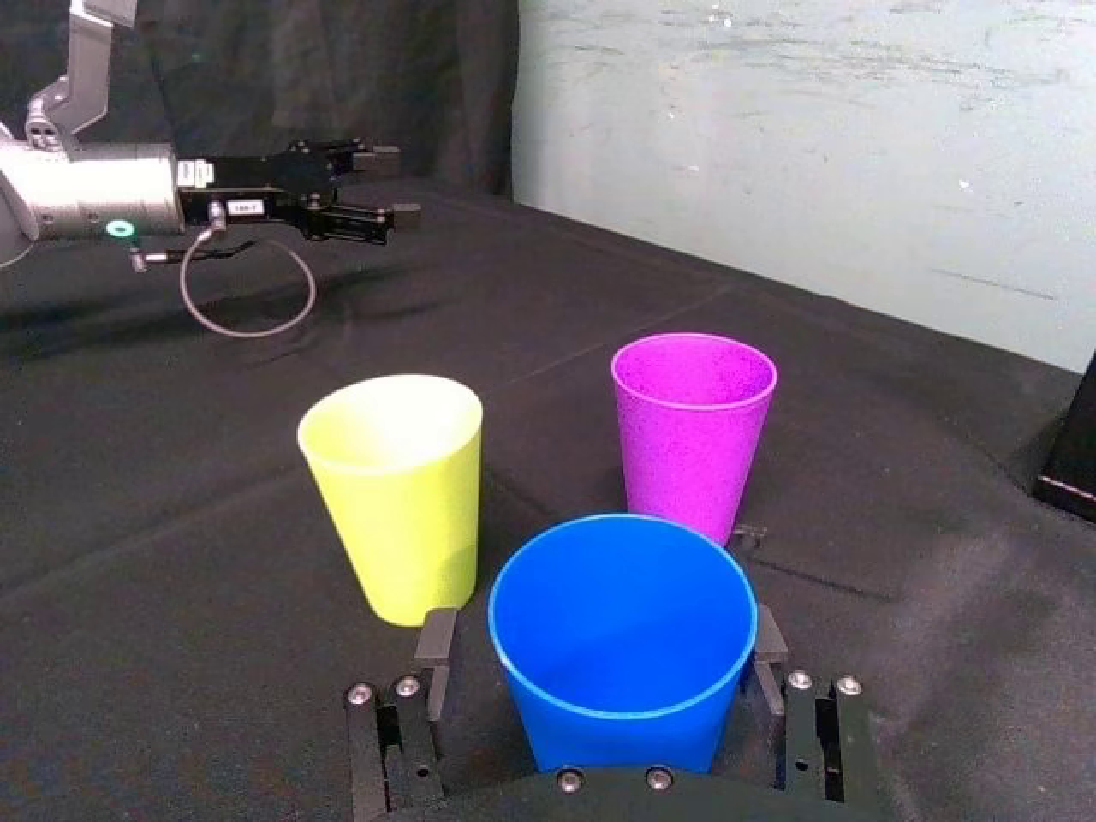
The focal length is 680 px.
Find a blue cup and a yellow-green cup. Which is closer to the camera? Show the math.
Blue cup: pixel (622, 617), depth ≈ 19.1 cm
Yellow-green cup: pixel (389, 444), depth ≈ 26.4 cm
Comparison: 19.1 < 26.4
Answer: blue cup
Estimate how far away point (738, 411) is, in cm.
23.8
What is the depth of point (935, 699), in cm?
22.6
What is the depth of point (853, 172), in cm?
74.0
